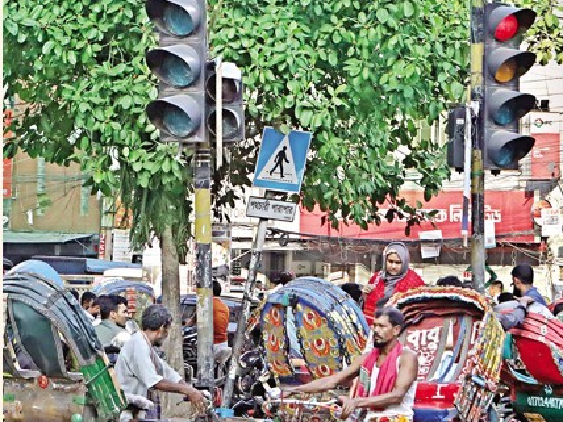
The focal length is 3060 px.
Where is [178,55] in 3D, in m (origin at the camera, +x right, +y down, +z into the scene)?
(-0.52, -0.78, 15.39)

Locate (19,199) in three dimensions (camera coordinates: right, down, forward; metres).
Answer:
(-1.83, -0.08, 21.38)

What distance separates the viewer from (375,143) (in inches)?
785

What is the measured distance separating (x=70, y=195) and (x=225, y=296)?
6.68 m

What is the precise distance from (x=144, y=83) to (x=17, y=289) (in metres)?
4.98

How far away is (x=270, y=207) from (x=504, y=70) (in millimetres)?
3377

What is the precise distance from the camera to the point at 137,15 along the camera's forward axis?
66.6ft

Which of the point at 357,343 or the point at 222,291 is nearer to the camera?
the point at 357,343

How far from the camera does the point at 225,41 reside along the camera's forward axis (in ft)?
65.8

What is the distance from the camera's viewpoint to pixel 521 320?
17296mm

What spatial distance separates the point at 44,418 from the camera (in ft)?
51.3

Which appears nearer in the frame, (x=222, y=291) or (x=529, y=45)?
(x=529, y=45)

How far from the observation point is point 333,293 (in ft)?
65.2

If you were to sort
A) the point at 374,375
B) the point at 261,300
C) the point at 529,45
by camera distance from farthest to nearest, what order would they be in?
the point at 261,300 → the point at 529,45 → the point at 374,375

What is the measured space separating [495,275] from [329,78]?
1.88 metres

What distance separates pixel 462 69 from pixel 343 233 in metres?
2.28

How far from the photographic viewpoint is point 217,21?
2020 centimetres

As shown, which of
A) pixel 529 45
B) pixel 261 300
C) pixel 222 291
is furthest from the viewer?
pixel 222 291

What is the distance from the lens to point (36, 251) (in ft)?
67.6

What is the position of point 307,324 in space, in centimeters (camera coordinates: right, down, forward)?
(17, 74, 1989)

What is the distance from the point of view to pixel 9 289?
15415 mm

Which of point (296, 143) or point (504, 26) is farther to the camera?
point (296, 143)

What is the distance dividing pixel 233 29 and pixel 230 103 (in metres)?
4.53
